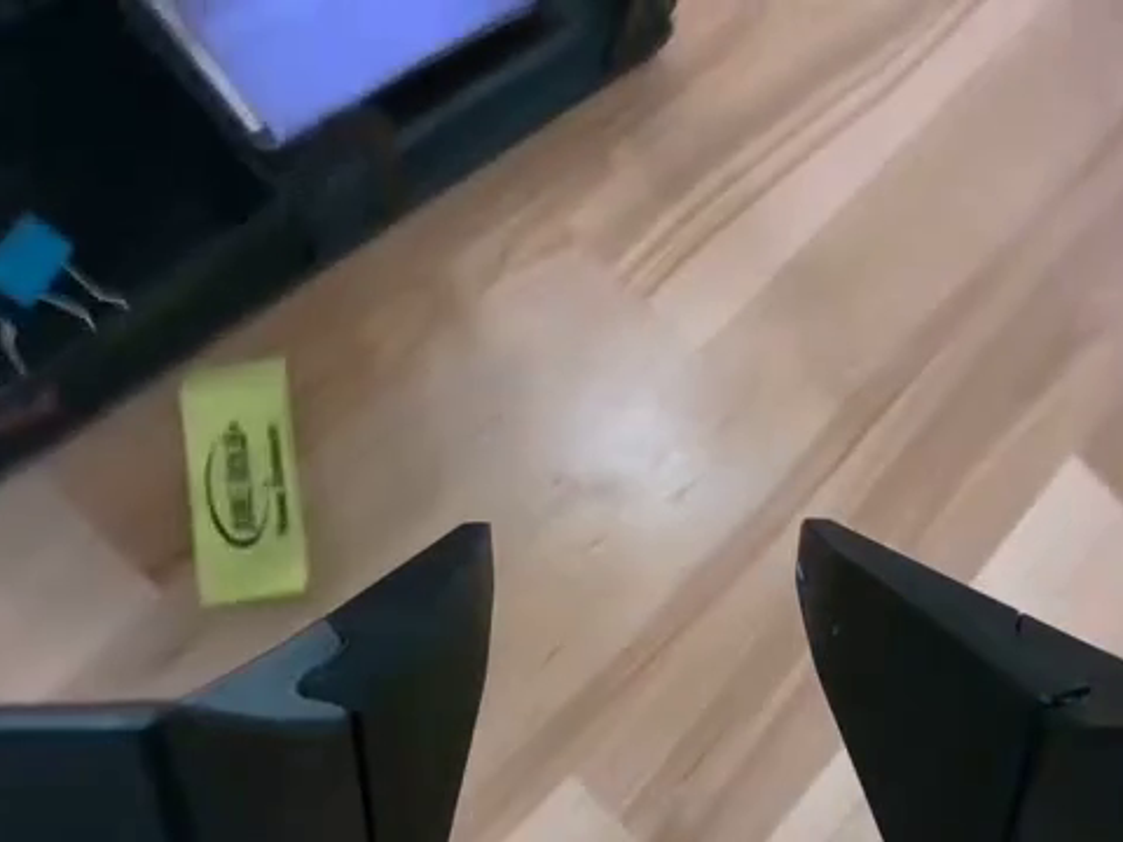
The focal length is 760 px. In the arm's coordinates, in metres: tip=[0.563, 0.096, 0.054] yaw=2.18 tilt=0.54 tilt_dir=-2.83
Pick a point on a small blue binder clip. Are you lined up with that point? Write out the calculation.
Small blue binder clip: at (22, 270)
Spot straight below the gripper: (588, 558)
Offset right in the picture ≈ -0.117 m
Offset up in the picture ≈ 0.057 m
Picture right, in the arm's axes = (cos(yaw), sin(yaw)) = (cos(2.18), sin(2.18)) = (-0.572, 0.820)
Picture up, in the arm's axes = (-sin(yaw), cos(yaw)) = (-0.820, -0.572)
Move = offset right * picture right + offset up * picture up = -0.117 * (-0.572, 0.820) + 0.057 * (-0.820, -0.572) = (0.020, -0.129) m
Target = tip + move = (0.563, 0.096) + (0.020, -0.129) = (0.583, -0.033) m
Distance to move = sqrt(0.020^2 + (-0.129)^2) = 0.131 m
Lined up (within 0.02 m)? 0.131 >= 0.02, so no
